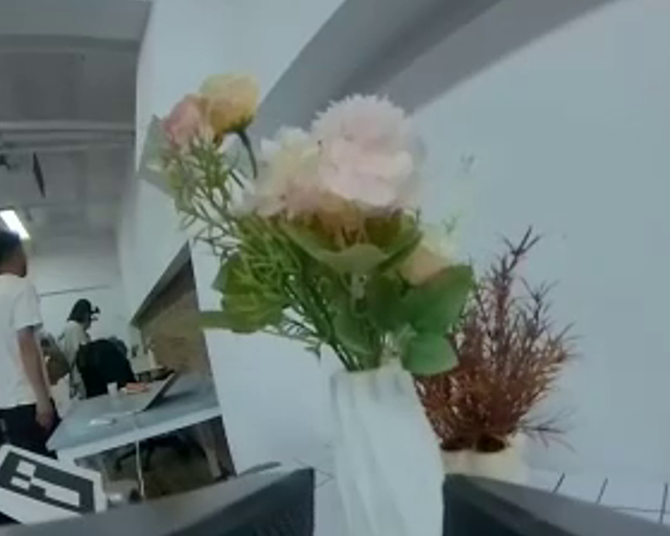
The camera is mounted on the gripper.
| farther from viewpoint the point at column 405, row 348 vs the point at column 479, row 386 | the point at column 479, row 386 |
| depth of the point at column 384, row 247 | 165 millimetres |
| the point at column 400, row 525 camera range | 185 millimetres |
